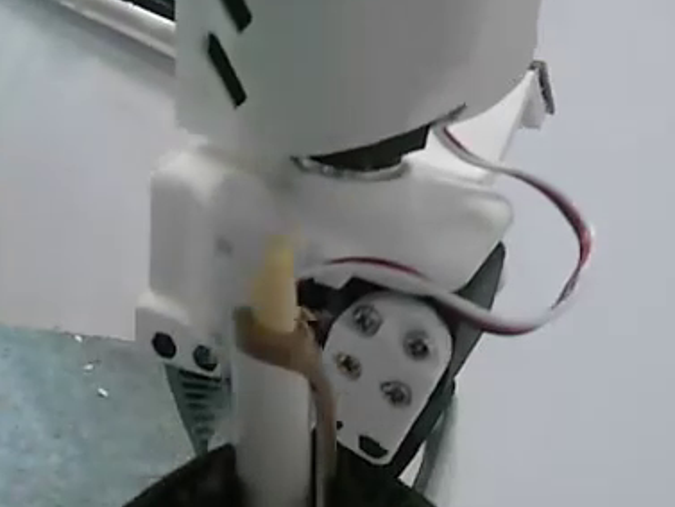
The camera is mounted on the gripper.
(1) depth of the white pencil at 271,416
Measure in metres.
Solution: 0.115
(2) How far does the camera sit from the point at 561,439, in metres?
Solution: 0.456
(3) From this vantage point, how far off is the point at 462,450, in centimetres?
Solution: 49.3
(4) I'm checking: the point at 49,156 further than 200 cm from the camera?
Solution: no
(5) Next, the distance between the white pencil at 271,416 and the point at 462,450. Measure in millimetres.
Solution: 401
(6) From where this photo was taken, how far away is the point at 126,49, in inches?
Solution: 33.7
